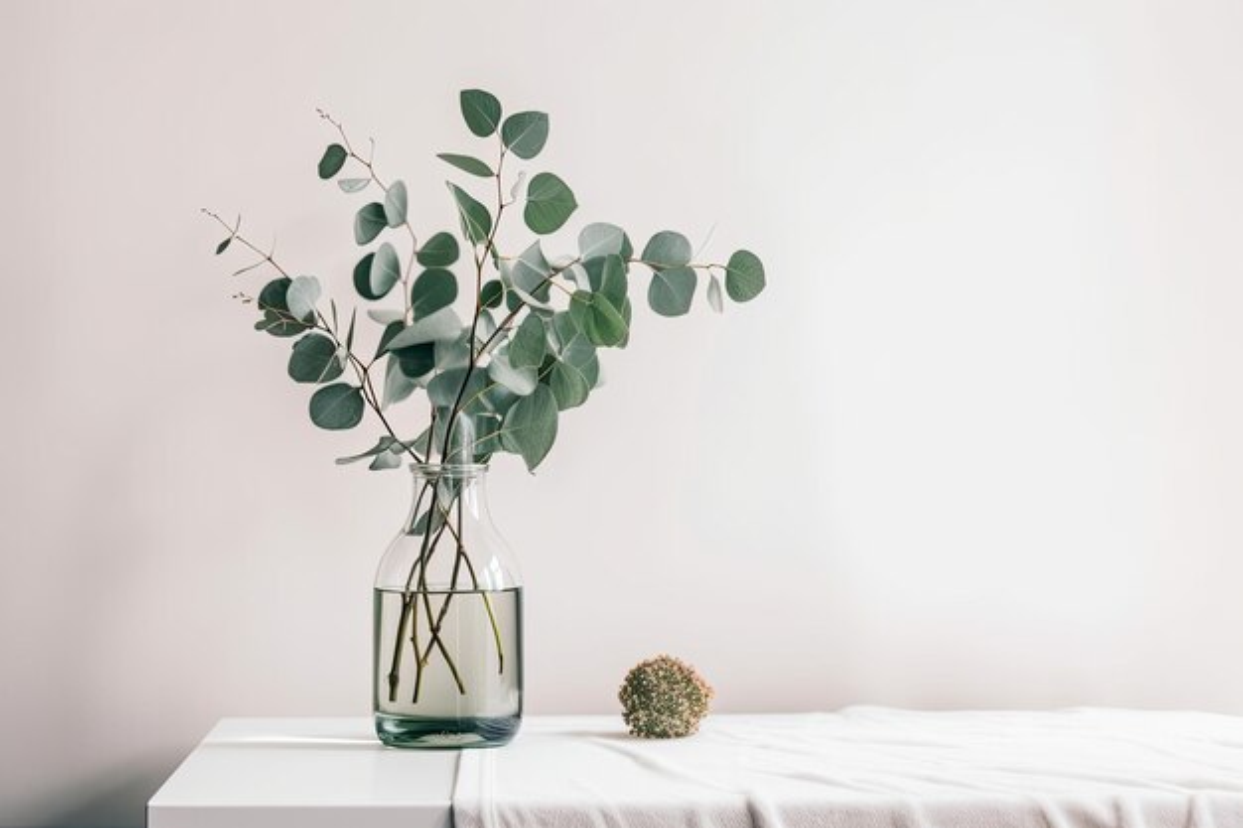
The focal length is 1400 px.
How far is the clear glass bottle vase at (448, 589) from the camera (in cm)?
134.3
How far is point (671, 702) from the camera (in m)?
1.381
